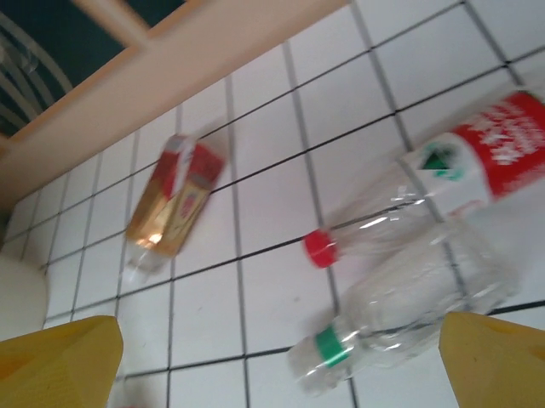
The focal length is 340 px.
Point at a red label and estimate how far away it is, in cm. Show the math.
Position in the image: (506, 133)
Endpoints: (491, 106), (532, 181)
Size in pixels = sqrt((532 - 491)^2 + (181 - 106)^2) = 85 px
True size ≈ 5.7 cm
Distance = focal length * true size / size in pixels = 340 * 5.7 / 85 = 22.8 cm
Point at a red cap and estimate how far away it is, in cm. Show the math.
Position in the image: (320, 246)
Endpoints: (312, 232), (329, 265)
Size in pixels = sqrt((329 - 312)^2 + (265 - 232)^2) = 37 px
True size ≈ 3.1 cm
Distance = focal length * true size / size in pixels = 340 * 3.1 / 37 = 28.5 cm
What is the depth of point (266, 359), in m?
0.31
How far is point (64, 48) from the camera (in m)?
0.46
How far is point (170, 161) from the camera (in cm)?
39.0
